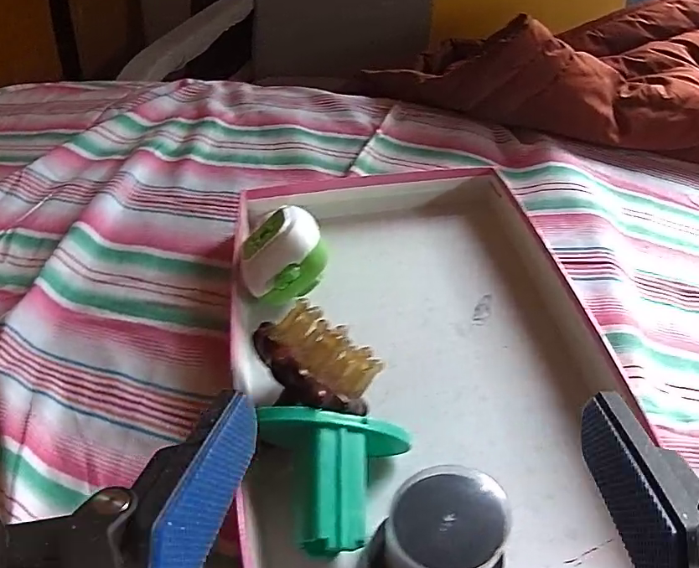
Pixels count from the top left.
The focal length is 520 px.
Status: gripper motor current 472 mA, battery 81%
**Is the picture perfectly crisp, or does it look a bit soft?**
It looks a bit soft, with fine details slightly smeared.

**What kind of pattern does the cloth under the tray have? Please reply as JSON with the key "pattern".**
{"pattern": "stripes"}

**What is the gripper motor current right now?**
472 mA

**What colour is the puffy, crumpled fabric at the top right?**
Reddish brown

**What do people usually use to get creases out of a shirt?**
A clothes iron

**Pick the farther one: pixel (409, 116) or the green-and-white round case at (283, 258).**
Pixel (409, 116).

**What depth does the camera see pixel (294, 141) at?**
17.6 in.

